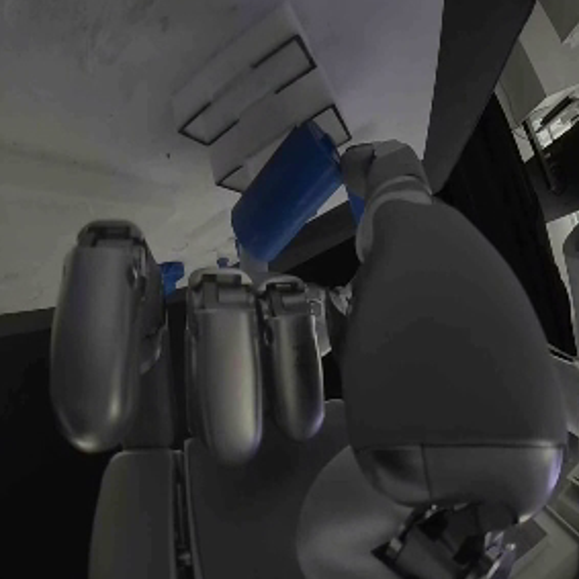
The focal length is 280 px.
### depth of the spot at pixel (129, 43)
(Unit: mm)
65

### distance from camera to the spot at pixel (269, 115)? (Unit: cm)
10.6

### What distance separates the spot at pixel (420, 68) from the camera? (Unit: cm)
12.8

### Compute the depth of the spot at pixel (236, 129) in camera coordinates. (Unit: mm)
108

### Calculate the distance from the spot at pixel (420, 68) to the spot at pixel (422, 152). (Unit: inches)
6.6

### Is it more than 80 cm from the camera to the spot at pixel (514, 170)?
Yes

